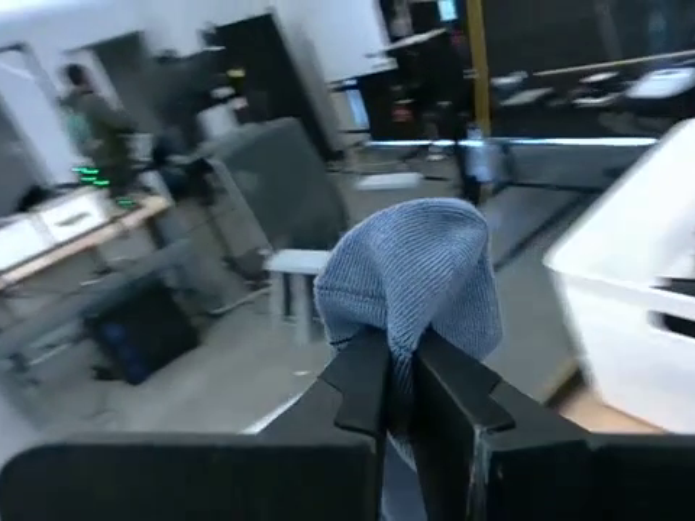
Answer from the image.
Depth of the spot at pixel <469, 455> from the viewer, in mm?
63 millimeters

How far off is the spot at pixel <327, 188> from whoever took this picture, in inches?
72.0 inches

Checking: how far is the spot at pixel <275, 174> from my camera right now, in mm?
1634 millimeters

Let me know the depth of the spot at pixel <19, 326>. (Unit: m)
2.662 meters

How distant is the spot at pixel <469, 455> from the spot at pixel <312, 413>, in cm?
2.2 centimeters

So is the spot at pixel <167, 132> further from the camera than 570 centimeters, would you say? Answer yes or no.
no

